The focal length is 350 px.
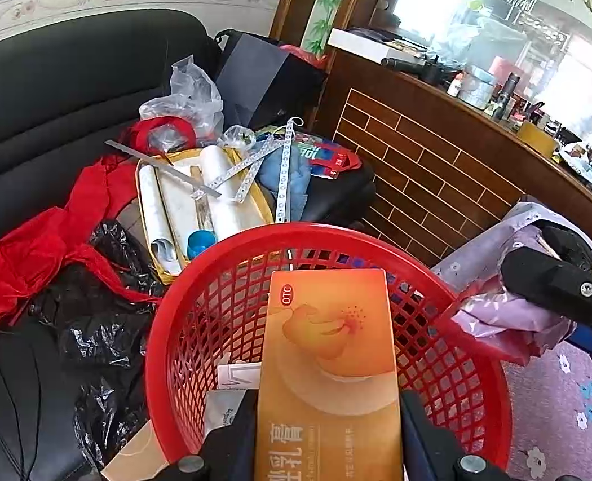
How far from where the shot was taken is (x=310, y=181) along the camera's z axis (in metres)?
0.846

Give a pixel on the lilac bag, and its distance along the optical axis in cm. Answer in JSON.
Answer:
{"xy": [508, 318], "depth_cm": 10.7}

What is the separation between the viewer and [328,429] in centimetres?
8.9

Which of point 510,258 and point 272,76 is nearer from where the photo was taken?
point 510,258

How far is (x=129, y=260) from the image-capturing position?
60.0 centimetres

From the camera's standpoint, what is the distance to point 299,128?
1.033 metres

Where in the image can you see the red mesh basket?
[193,307]

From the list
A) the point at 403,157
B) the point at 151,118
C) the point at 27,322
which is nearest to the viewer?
the point at 27,322

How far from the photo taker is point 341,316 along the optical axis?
11.6 centimetres

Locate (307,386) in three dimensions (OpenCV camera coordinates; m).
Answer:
(0.003, 0.044, 0.099)

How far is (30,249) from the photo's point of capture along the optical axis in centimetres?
57.8

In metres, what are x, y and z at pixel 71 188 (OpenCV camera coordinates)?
(-0.532, -0.152, 0.696)

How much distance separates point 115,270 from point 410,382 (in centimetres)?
56.4

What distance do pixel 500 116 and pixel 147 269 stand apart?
93.1cm

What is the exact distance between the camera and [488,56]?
2.697 ft

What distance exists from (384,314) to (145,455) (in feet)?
0.838

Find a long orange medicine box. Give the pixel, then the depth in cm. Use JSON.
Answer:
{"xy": [331, 375], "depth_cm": 10.1}

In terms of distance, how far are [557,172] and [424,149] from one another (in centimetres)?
36.5

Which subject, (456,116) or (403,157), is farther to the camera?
(403,157)

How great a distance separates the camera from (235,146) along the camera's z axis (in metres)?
0.832
